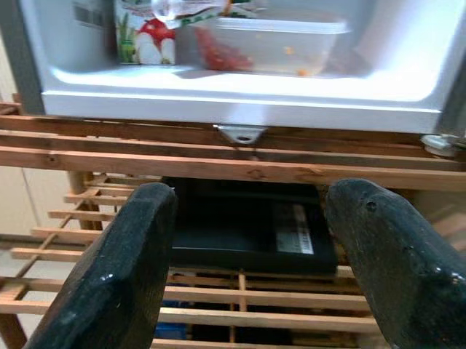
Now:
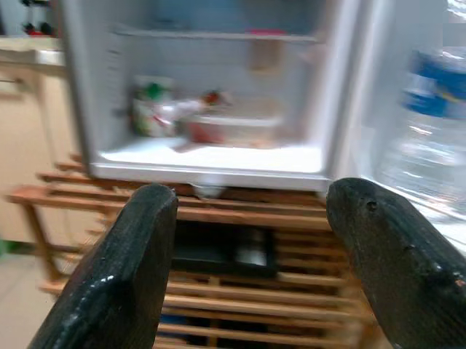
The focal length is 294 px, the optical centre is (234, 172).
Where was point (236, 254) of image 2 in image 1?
[275, 239]
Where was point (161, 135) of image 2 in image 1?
[155, 61]
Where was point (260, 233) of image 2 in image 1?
[301, 210]
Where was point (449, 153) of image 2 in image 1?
out of view
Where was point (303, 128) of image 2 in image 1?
[370, 51]
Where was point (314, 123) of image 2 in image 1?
[404, 29]
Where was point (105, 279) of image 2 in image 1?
on the gripper
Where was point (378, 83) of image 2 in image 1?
out of view
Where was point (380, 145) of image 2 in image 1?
out of view
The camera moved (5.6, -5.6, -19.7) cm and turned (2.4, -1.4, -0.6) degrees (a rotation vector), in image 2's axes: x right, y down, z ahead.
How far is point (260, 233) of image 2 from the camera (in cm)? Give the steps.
In image 1: (301, 210)
Lens distortion: small
Without the rotation = (301, 210) rotated by (-2.4, 1.4, 0.6) degrees = (309, 224)
Shift in x = 309 - 260 = 49 px
Pixels from centre = 309 - 234 = 75 px
Depth = (focal length * move right - pixels from centre * move ahead) / shift = (294 * 5.6 - 75 * (-19.7)) / 49 = (1646.4 - (-1477.5)) / 49 = 3123.9 / 49 = 63.8 cm
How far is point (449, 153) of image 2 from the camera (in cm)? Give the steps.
In image 1: out of view, so can't triangulate
Depth by eye ~ 25.0 cm
